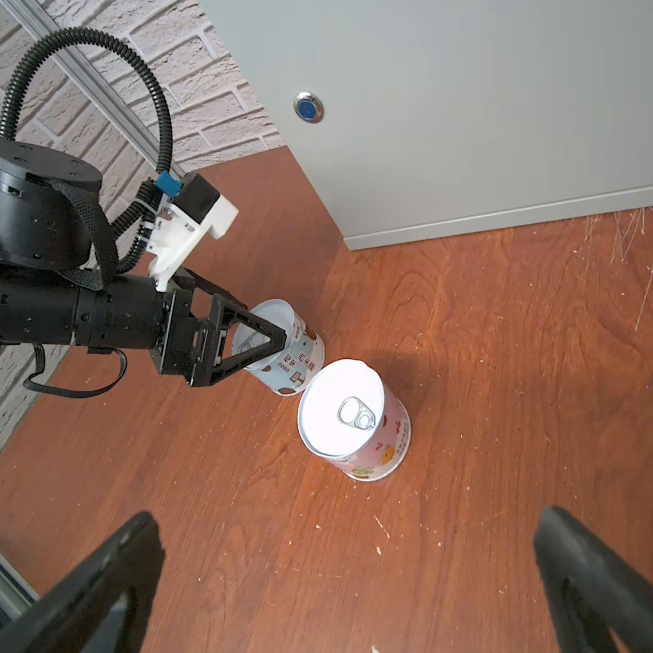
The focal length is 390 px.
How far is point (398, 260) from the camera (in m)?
0.440
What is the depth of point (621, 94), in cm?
27.3
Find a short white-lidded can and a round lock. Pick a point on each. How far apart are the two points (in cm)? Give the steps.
Short white-lidded can: at (352, 417), depth ≈ 28.9 cm
Round lock: at (307, 105), depth ≈ 33.8 cm
Offset across the image ≈ 24.7 cm
Depth offset = 33.8 - 28.9 = 4.9 cm
Straight-line distance = √(offset across the image² + depth offset²) = √(24.7² + 4.9²) = 25.2 cm
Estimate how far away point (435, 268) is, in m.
0.408
